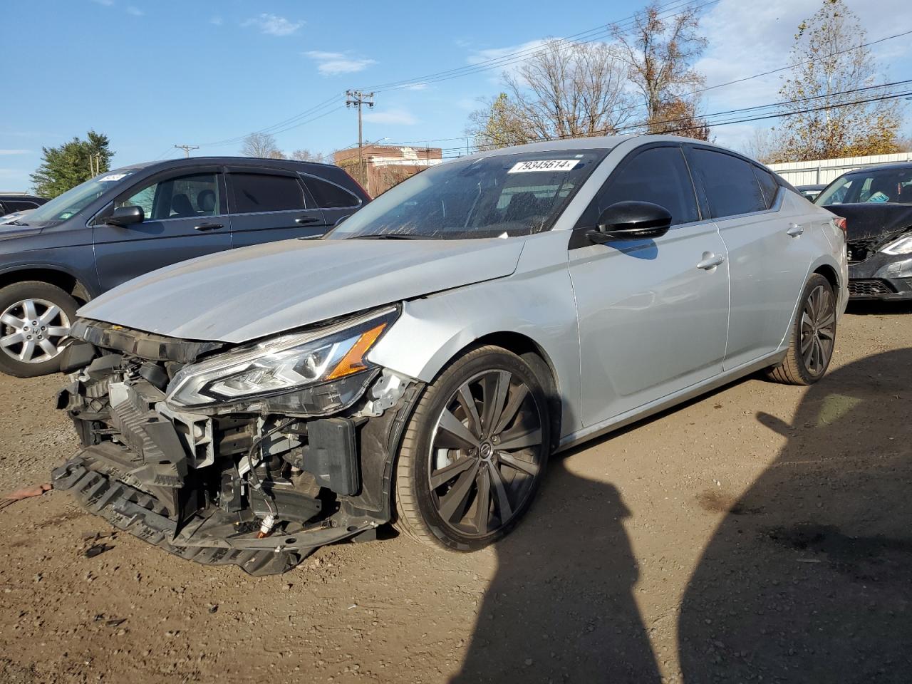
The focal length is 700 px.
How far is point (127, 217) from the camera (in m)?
5.86
